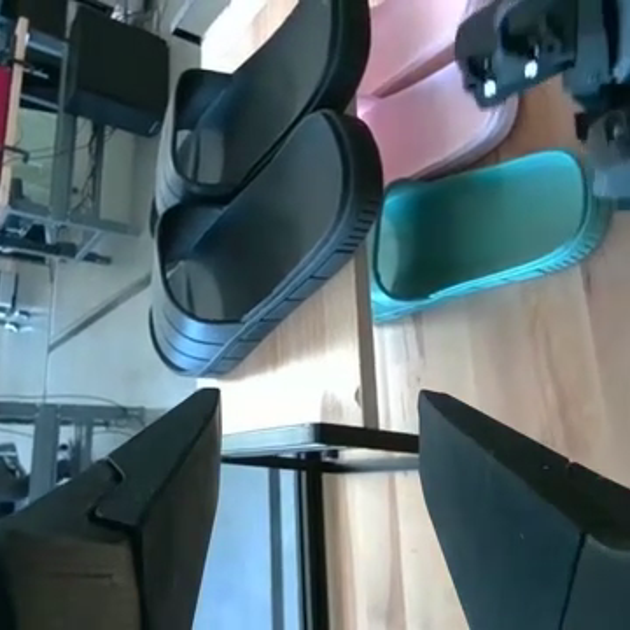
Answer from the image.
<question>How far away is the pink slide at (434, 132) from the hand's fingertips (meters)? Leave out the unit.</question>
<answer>0.396</answer>
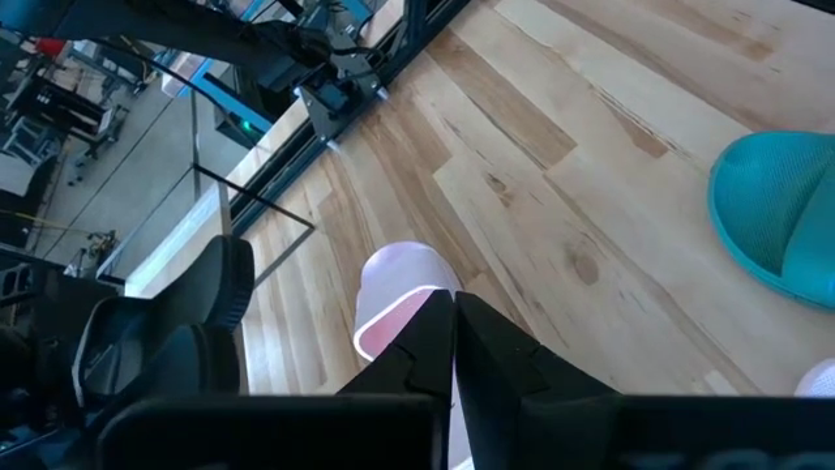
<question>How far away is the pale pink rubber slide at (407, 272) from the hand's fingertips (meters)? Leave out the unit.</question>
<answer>0.270</answer>
